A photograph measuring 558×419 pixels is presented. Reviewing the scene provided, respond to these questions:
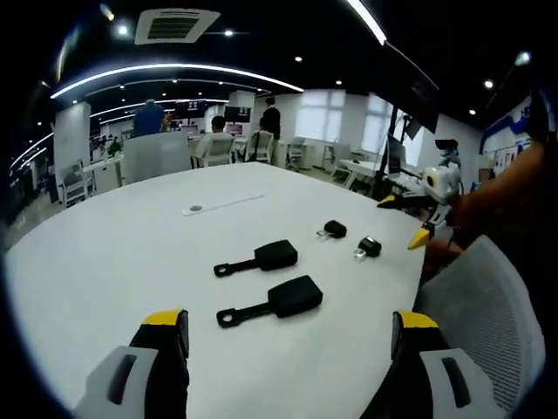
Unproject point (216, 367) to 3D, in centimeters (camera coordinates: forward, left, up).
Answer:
(16.1, 8.5, -17.4)

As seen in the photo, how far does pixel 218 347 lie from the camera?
0.19 metres

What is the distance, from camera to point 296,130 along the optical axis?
185.89 inches

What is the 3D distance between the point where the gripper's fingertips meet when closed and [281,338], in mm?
137

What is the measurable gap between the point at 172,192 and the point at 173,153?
1.544 feet

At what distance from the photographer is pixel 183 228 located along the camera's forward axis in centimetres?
42.2

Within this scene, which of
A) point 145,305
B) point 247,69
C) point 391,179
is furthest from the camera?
point 247,69

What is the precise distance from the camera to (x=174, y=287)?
0.848ft

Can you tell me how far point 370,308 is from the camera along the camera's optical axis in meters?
0.27

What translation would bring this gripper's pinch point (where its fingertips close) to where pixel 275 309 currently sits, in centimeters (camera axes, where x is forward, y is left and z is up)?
(12.6, 1.9, -6.4)

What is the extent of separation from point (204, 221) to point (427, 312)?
0.56m

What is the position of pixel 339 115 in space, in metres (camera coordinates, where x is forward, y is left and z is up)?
(3.810, -1.268, 2.596)

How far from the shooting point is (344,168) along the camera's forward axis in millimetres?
2099

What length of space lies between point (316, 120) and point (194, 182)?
443.7cm

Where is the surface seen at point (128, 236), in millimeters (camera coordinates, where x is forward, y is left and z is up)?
(347, 412, -37)

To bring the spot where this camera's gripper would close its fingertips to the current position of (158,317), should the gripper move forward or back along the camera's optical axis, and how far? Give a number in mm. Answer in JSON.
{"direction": "back", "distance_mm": 43}

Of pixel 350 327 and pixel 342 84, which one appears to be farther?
pixel 342 84

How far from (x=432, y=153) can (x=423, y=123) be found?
9.461ft

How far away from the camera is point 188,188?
68.8 centimetres

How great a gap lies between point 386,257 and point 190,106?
3.54 m

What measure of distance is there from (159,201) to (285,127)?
16.940 ft

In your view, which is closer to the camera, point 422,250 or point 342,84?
point 422,250

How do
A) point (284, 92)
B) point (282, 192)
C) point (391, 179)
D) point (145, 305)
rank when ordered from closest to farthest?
1. point (145, 305)
2. point (282, 192)
3. point (391, 179)
4. point (284, 92)

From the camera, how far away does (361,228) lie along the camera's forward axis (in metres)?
0.52

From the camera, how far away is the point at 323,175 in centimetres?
387.4

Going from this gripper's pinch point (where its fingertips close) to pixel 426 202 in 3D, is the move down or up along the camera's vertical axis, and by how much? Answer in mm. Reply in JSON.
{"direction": "up", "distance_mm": 105}
